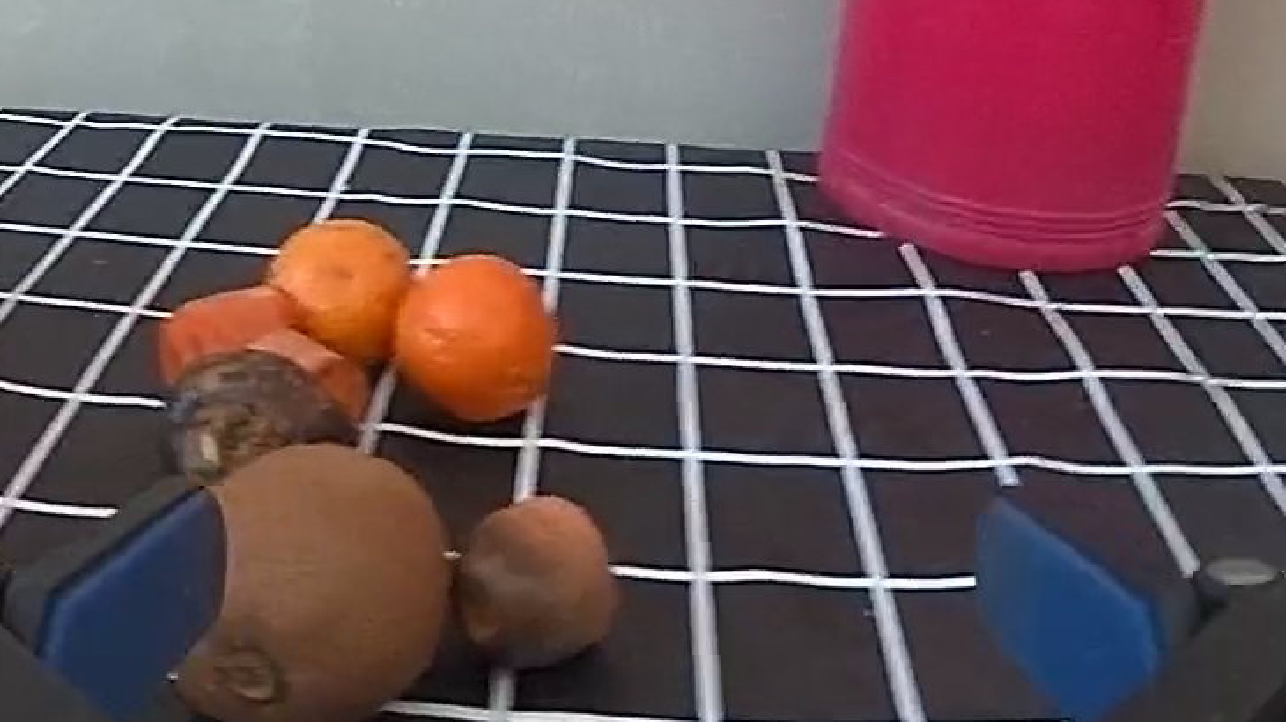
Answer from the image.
Measured across, the orange fruit @ (474, 340) comes to 3.7 centimetres.
The segment joining the brown kiwi @ (532, 587) and the orange fruit @ (474, 340) has a length of 8.5 centimetres.
The range from the camera to the orange fruit @ (474, 340) is 30.2 centimetres.
